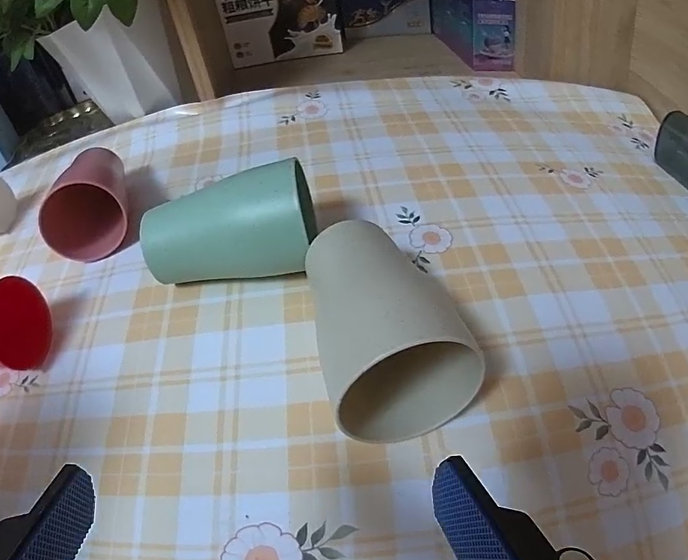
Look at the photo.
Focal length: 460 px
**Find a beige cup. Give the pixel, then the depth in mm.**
column 390, row 337, 184 millimeters

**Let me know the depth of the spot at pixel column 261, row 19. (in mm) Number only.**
621

